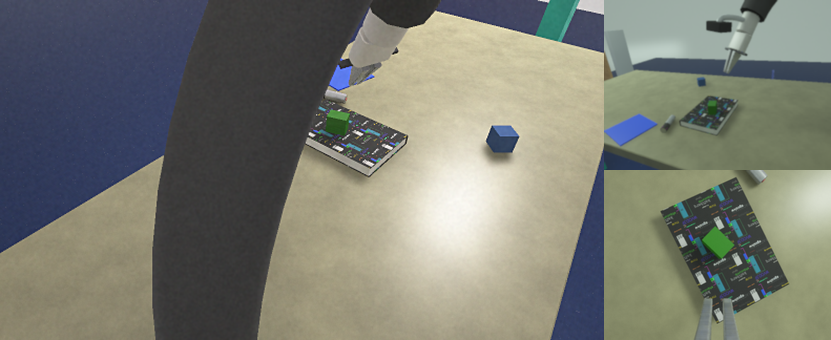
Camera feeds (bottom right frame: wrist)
In this picture, how far from the camera is the book at pixel (742, 264)? Answer in inches. A rough figure will do. Answer in JSON.
Answer:
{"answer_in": 9}
From the viewpoint of this shot, is the block at pixel (717, 242) under 5 inches away? Answer in JSON.
Answer:
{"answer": false}
Distance from the spot at pixel (612, 226) to the book at pixel (742, 264)? Answer in inches. A rough figure will do. Answer in JSON.
Answer:
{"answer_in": 8}
What's the depth to the spot at pixel (690, 321)? Answer in inches. A rough figure will do. Answer in JSON.
Answer:
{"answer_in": 10}
Compute the depth of the spot at pixel (612, 226) in camera coordinates. Answer in inches. A rough figure will do. Answer in JSON.
Answer:
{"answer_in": 9}
Tell me how far into the scene the spot at pixel (786, 239) sits, measured from the camera. Answer in inches. A rough figure will do. Answer in JSON.
Answer:
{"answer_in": 10}
What's the distance from my viewpoint to the spot at pixel (618, 285)? Answer in inches. A rough figure will do. Answer in JSON.
Answer:
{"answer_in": 9}
